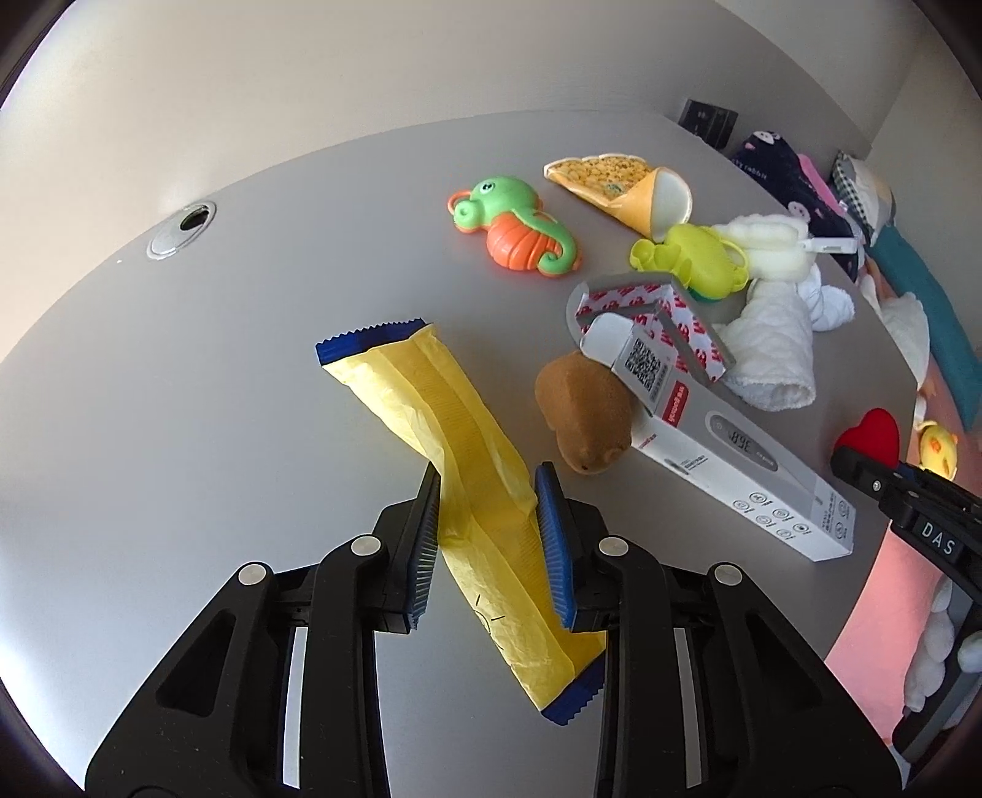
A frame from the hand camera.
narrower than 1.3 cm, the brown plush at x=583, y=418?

No

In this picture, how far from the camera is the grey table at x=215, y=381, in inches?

5.7 in

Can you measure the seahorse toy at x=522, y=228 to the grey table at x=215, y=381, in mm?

169 mm

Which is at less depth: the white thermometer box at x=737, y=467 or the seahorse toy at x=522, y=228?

The white thermometer box

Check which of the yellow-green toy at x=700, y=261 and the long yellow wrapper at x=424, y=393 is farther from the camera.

The yellow-green toy

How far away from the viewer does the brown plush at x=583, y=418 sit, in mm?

125 mm

